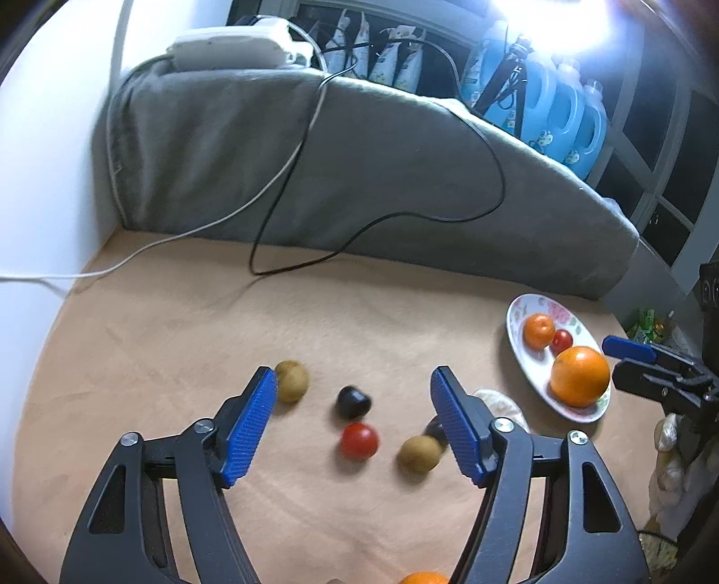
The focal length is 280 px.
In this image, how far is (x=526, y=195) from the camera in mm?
269

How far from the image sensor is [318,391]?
0.195 m

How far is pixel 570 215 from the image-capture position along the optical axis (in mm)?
285

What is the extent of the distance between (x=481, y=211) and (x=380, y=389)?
0.229 metres

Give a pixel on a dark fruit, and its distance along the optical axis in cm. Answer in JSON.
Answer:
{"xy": [353, 401], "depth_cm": 17.8}

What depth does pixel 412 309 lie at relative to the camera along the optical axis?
0.278 meters

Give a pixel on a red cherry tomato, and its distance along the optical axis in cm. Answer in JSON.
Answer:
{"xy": [358, 440], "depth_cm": 15.6}

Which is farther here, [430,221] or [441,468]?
[430,221]

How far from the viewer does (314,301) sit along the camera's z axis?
0.255m

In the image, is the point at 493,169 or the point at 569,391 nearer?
the point at 569,391

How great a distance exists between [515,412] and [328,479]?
0.511 feet

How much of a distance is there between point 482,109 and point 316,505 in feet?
1.709

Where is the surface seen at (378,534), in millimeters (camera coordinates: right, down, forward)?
(15, 147, 125)

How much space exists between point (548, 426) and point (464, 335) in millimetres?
136

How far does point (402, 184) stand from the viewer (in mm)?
263

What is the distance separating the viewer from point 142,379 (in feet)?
0.508

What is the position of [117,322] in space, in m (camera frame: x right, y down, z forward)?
(-0.208, 0.021, 0.177)

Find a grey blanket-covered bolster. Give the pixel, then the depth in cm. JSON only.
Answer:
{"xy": [359, 170], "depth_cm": 25.1}

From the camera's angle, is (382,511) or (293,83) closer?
(382,511)

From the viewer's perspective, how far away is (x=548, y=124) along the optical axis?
0.414m
